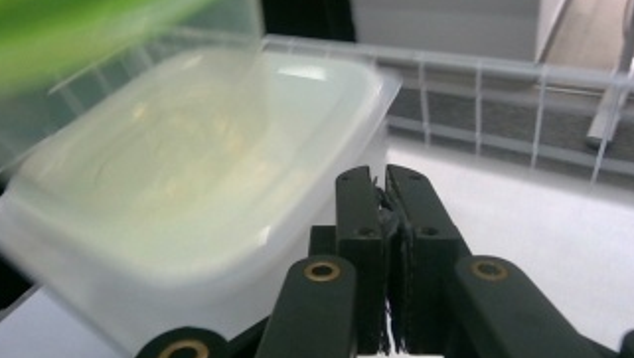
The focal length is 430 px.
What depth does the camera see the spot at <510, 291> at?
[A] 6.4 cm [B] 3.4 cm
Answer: A
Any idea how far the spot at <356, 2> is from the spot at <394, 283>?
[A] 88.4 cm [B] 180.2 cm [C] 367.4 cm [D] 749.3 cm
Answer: B
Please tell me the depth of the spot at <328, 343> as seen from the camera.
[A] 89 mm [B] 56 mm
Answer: B
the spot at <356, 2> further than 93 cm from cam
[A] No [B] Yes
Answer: B
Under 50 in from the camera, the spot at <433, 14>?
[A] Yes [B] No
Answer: B
